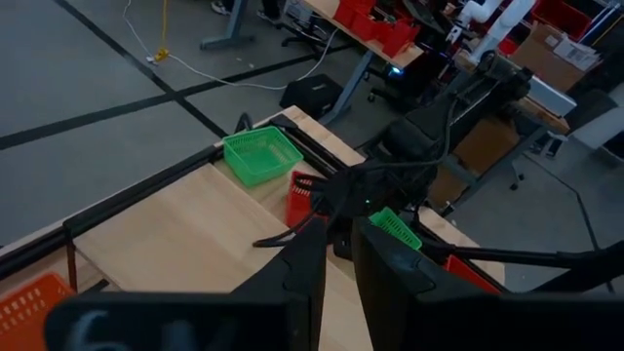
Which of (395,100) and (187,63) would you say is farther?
(395,100)

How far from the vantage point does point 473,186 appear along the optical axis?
239.6 centimetres

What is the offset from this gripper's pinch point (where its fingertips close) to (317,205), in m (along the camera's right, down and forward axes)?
(-0.005, 0.020, 0.357)

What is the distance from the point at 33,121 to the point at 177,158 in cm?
67.5

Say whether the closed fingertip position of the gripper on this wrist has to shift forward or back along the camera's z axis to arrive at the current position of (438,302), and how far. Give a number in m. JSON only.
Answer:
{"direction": "back", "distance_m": 0.055}

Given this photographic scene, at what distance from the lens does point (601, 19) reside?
3.337 m

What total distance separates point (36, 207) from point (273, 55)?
248.7 cm

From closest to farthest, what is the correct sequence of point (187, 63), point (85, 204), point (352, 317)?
point (352, 317)
point (85, 204)
point (187, 63)

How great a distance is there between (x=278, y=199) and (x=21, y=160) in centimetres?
140.3

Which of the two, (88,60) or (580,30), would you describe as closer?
(88,60)

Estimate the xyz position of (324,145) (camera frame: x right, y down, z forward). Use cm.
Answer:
(2.8, -9.1, 88.1)

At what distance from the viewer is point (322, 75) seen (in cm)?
289.0

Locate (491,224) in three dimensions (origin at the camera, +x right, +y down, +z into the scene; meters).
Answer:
(1.524, 0.396, 2.686)

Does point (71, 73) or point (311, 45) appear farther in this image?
point (311, 45)

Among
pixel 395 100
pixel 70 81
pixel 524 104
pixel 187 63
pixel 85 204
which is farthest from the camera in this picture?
pixel 395 100

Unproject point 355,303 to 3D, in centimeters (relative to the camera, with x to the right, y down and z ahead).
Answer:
(5.4, 16.2, 40.7)

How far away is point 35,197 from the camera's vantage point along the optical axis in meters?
1.291

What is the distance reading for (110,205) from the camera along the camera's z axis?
35.6cm

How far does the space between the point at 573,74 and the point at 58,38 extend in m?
3.494

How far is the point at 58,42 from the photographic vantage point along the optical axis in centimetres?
199.0

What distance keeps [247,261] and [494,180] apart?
3539 mm

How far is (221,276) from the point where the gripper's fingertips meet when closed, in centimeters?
28.5

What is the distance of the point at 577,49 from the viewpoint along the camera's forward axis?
221.5 centimetres

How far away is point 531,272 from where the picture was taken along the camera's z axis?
227.7 centimetres

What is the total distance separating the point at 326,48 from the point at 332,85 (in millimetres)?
1004

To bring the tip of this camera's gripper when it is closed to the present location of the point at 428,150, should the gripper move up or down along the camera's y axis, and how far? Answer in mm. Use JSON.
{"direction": "up", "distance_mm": 57}

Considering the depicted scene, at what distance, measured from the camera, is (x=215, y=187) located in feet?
1.438
